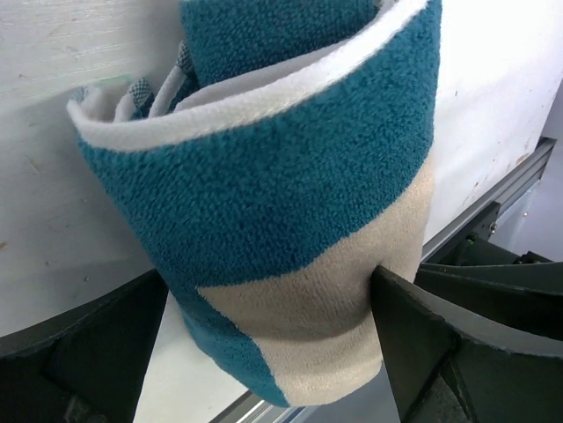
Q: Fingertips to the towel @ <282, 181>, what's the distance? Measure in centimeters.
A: 6.9 cm
